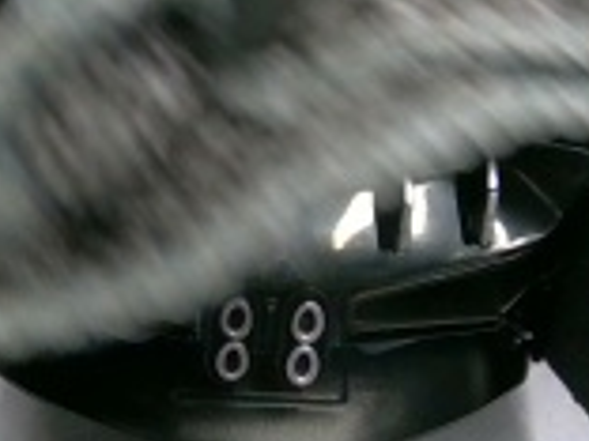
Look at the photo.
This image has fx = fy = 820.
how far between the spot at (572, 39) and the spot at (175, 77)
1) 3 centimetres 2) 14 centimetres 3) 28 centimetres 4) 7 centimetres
1
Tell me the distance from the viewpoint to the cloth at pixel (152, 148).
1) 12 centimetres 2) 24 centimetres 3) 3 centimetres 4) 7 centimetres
4
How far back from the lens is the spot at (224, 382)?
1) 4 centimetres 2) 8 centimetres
2
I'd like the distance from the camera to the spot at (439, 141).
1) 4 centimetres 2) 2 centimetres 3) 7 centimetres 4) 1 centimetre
3
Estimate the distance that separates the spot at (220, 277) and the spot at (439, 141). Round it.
2 centimetres
